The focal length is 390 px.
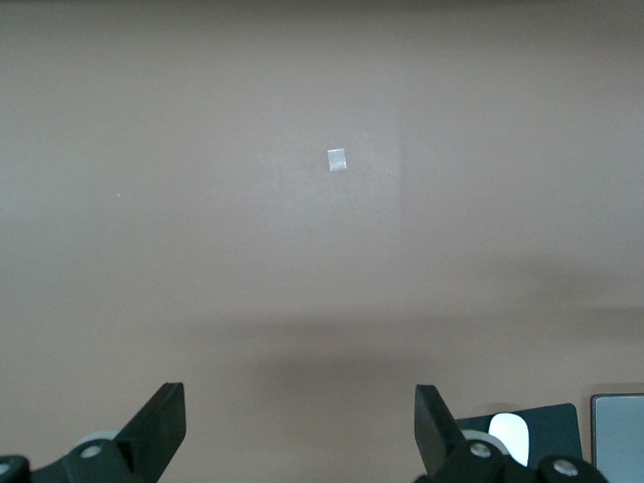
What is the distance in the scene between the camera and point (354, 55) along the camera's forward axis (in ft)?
1.84

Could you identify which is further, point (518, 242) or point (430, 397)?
point (518, 242)

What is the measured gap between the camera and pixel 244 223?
57.3 centimetres

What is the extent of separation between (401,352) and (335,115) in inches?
14.22

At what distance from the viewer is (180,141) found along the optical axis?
56.9cm

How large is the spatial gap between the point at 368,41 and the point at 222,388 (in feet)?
1.81

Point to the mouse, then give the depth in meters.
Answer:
(509, 438), 0.568 meters

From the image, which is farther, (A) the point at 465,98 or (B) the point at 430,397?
(A) the point at 465,98

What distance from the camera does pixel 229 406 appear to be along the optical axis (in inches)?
22.96

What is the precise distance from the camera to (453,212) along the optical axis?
0.57 meters

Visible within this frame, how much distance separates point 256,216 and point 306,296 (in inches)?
5.43

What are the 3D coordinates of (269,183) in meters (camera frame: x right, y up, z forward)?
(-0.082, 0.091, 0.570)

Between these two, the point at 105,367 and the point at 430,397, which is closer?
the point at 430,397

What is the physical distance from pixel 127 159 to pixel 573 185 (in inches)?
25.75

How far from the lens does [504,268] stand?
0.57 meters

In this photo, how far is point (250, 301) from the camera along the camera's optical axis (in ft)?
1.89

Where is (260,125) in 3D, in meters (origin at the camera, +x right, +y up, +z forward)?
(-0.095, 0.175, 0.566)

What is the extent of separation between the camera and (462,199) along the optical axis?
22.30 inches
